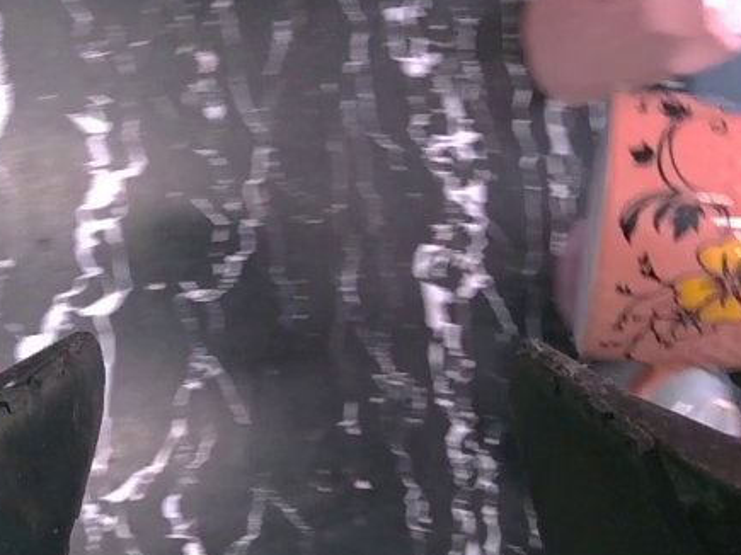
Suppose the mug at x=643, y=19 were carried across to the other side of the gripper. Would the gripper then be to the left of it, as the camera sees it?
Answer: No.
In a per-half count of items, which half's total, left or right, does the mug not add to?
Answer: Left.
